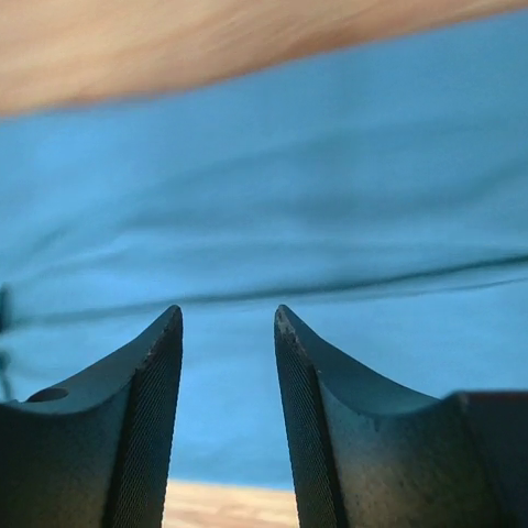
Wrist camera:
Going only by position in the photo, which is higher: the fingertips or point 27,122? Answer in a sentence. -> Point 27,122 is higher in the photo.
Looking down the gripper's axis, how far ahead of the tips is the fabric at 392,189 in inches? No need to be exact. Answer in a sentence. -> The remaining forward travel before the fingers are even with the fabric at 392,189 is 3 in.
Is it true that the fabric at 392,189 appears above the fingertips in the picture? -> Yes.
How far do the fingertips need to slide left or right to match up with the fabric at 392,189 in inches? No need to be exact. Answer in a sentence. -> Compared with the fingertips, the fabric at 392,189 sits off to the side by 3 in to the right.
